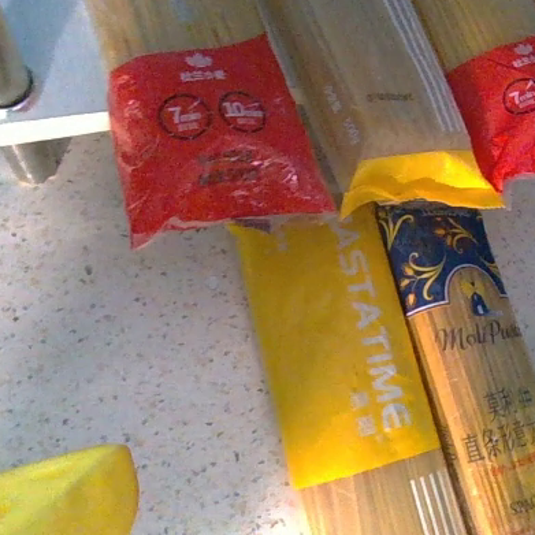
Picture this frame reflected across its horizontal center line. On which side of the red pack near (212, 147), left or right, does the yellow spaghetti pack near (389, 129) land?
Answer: right
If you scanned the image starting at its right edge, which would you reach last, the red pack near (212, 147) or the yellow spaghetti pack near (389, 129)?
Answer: the red pack
